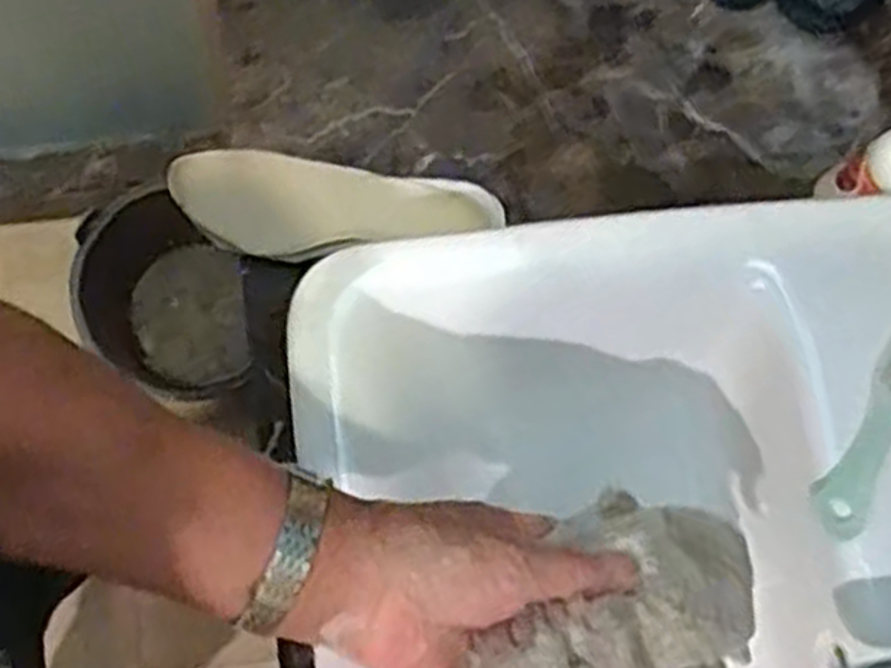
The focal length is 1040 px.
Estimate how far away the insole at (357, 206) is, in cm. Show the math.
Edge pixels: (166, 171), (504, 227)
Physical size: about 24.0 cm
Apparent size = sqrt((504 - 166)^2 + (227 - 171)^2) = 343 px
Depth = focal length * physical size / apparent size = 1040 * 24.0 / 343 = 72.8 cm
